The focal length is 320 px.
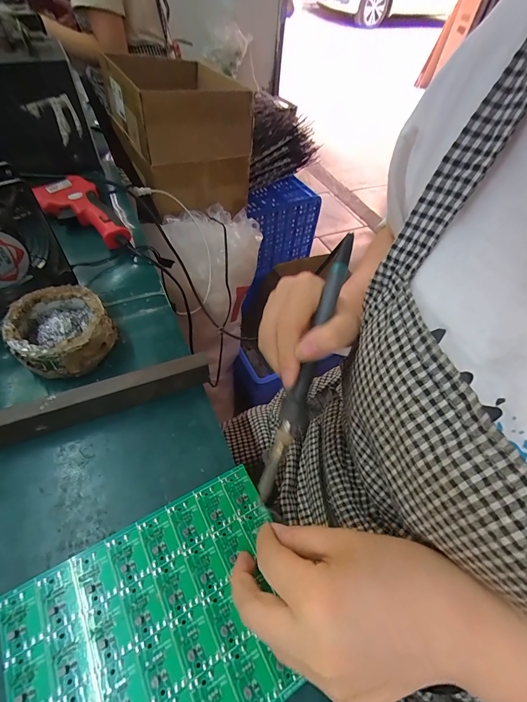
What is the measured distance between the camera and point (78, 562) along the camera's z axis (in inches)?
8.22

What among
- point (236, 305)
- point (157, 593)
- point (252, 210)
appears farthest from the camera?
point (252, 210)

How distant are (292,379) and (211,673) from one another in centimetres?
17.5

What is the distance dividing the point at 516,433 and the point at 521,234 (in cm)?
9.5

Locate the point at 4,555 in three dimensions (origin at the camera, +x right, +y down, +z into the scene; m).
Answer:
(-0.173, 0.137, 0.215)

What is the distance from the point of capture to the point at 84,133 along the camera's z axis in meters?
0.481

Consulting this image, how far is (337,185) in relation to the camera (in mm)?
2058

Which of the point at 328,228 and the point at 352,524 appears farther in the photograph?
the point at 328,228

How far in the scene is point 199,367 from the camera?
0.283 metres

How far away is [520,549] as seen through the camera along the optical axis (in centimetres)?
12.7

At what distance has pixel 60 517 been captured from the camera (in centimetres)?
23.2

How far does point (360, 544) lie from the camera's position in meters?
0.179

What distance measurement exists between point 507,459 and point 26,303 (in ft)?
1.214

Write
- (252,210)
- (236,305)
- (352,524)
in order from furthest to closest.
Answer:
(252,210) → (236,305) → (352,524)

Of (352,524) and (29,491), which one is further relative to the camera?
(352,524)

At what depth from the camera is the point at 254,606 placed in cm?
17.0

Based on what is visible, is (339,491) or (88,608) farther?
(339,491)

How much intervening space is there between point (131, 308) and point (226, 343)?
0.487 meters

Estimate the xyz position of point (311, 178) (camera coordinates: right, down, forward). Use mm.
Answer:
(303, -1083, 2008)

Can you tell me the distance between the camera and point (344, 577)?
0.520 feet

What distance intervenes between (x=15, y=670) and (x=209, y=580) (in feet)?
0.361

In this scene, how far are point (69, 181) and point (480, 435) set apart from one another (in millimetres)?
533

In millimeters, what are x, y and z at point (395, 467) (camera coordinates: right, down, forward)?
(76, 67, 184)
